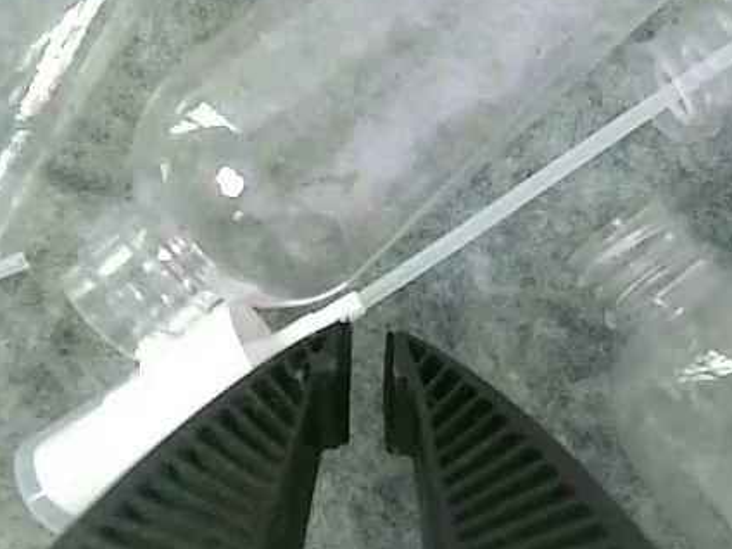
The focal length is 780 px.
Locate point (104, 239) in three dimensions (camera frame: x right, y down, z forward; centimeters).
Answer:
(-4.7, -0.7, 14.4)

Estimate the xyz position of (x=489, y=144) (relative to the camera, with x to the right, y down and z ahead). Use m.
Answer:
(0.023, -0.024, 0.143)

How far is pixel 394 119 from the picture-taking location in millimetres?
144

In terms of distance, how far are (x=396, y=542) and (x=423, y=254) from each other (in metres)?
0.05

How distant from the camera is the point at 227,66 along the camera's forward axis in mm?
145

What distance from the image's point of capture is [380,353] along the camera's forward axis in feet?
0.46

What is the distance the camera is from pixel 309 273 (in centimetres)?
14.3

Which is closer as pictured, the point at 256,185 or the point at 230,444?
the point at 230,444

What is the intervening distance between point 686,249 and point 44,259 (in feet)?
0.38

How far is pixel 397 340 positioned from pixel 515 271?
0.03 meters

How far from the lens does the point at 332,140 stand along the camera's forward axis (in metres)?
0.14

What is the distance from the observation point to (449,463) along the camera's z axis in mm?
106

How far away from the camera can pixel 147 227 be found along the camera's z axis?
14.4 cm

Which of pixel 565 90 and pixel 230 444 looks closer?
pixel 230 444

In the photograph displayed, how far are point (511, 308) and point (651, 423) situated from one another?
0.03 meters

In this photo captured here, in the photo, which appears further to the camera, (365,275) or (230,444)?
(365,275)

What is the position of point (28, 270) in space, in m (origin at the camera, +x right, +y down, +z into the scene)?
(-0.060, -0.001, 0.144)

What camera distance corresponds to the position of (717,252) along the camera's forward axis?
0.463 ft

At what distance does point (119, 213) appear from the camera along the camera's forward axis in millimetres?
144

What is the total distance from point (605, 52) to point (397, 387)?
7.6 centimetres
